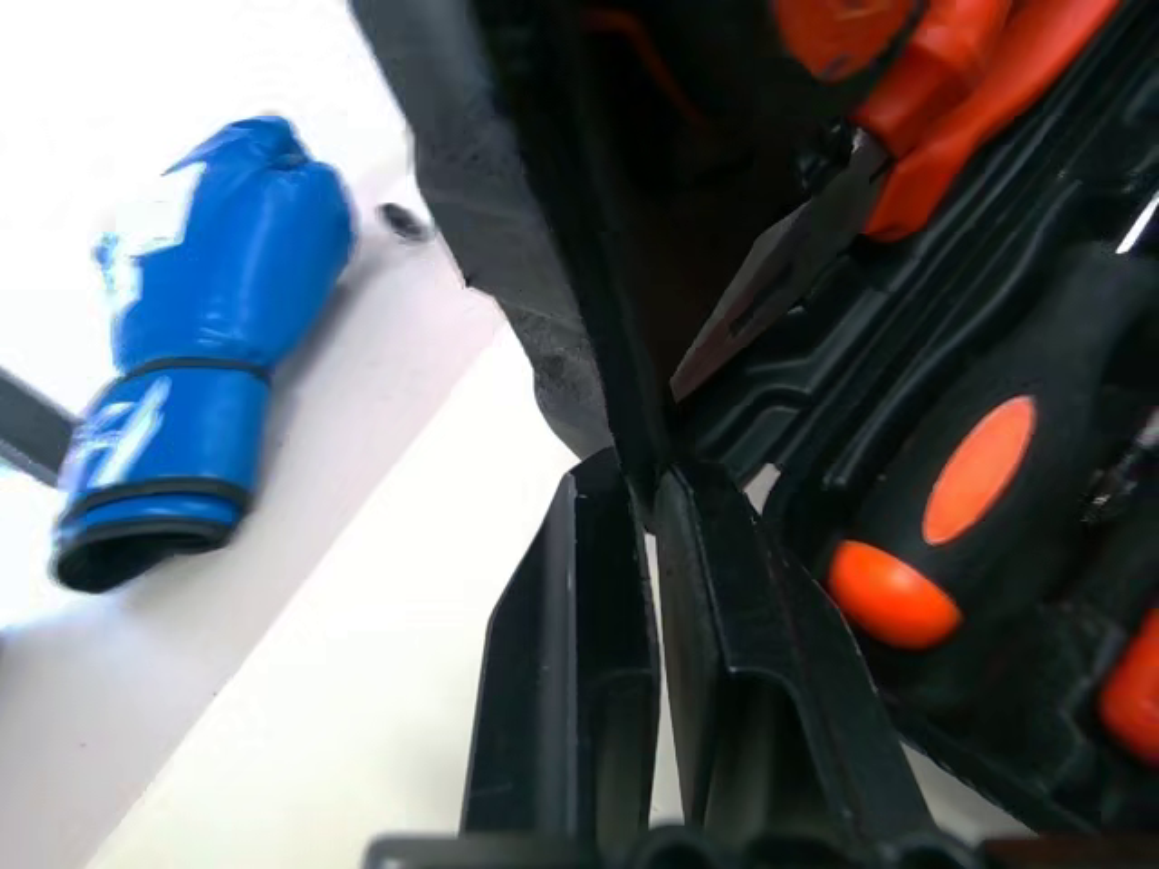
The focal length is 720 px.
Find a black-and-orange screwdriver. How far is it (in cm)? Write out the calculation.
Pixel: (991, 475)
Opposite edges: (964, 376), (1093, 473)
Apparent span = sqrt((1093 - 964)^2 + (473 - 376)^2) = 161 px
Real span: about 2.4 cm
Depth = focal length * real span / apparent span = 720 * 2.4 / 161 = 10.7 cm
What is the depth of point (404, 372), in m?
0.253
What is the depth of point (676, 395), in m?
0.111
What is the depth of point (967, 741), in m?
0.104
